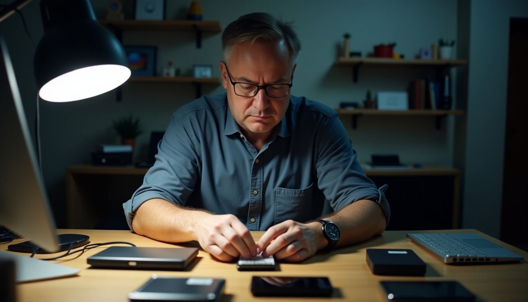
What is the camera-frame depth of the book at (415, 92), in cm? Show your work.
Opposite edges: (415, 79), (415, 109)
Real size parallel to the image plane ≈ 24.2 cm
Size in the image = 109 - 79 = 30 px
Focal length ≈ 400 px
Depth = focal length × real size / size in the image = 400 × 24.2 / 30 = 322.7 cm
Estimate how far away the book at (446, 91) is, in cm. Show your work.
Opposite edges: (445, 73), (446, 109)
Real size parallel to the image plane ≈ 28.6 cm
Size in the image = √((446 - 445)² + (109 - 73)²) = 36 px
Depth = focal length × real size / size in the image = 400 × 28.6 / 36 = 317.8 cm
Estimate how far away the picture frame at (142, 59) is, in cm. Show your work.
Opposite edges: (123, 48), (157, 48)
Real size parallel to the image plane ≈ 27.8 cm
Size in the image = 157 - 123 = 34 px
Depth = focal length × real size / size in the image = 400 × 27.8 / 34 = 327.1 cm
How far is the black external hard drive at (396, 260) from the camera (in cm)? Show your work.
Opposite edges: (366, 261), (425, 263)
Real size parallel to the image plane ≈ 11.8 cm
Size in the image = √((425 - 366)² + (263 - 261)²) = 59 px
Depth = focal length × real size / size in the image = 400 × 11.8 / 59 = 80.0 cm
